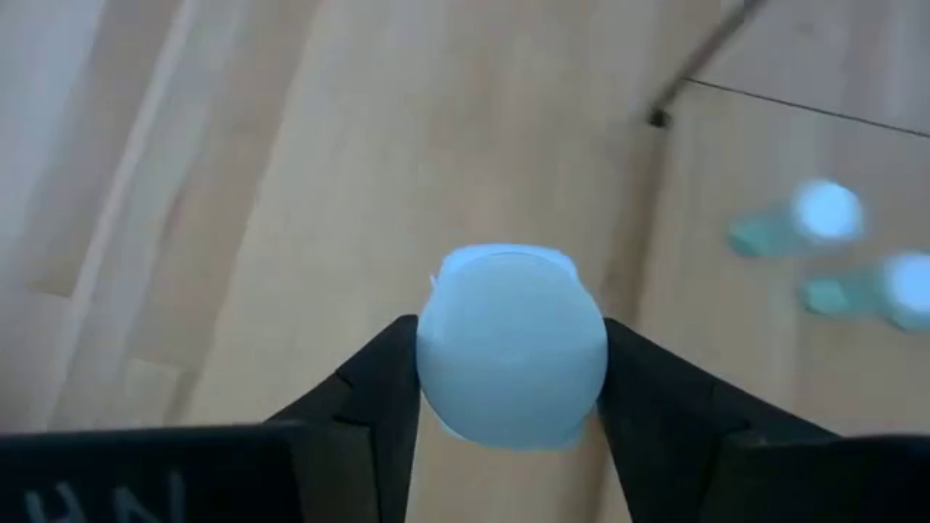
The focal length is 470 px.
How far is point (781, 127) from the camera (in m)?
0.283
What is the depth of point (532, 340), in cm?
9.5
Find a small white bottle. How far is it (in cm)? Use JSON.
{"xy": [815, 223], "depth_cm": 20.9}
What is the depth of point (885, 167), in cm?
28.2
